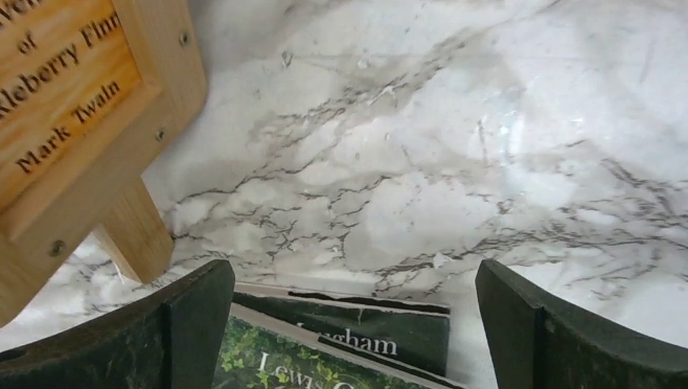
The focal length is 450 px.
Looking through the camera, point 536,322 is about 3.7 in away.
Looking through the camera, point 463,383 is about 9.3 in away.
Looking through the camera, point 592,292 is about 8.5 in away.
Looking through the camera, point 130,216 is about 8.8 in away.
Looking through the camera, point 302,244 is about 9.9 in away.
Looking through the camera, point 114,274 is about 11.1 in away.
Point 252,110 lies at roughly 9.9 in from the camera.
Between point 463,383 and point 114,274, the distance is 8.5 in.
